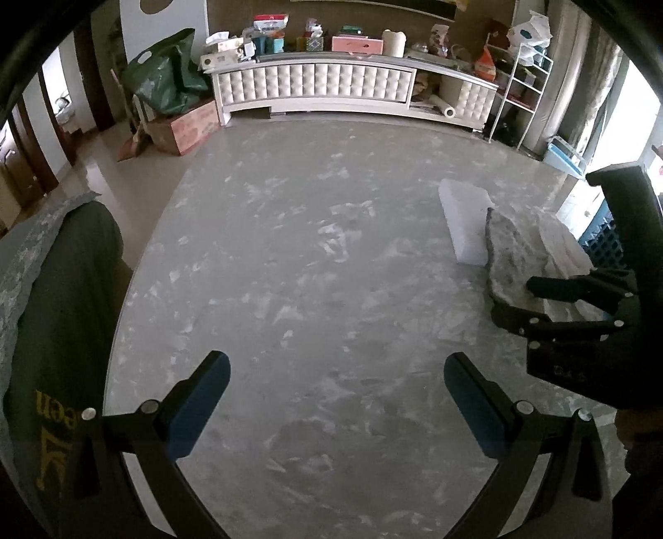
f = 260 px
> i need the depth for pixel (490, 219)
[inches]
About 7.2 in
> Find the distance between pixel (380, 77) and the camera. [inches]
About 41.1 in
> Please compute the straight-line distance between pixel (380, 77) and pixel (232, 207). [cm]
About 134.6 cm
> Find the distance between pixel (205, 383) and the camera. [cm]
About 8.1 cm
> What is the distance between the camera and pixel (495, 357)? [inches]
About 6.0 in
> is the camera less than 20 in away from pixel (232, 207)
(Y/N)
Y
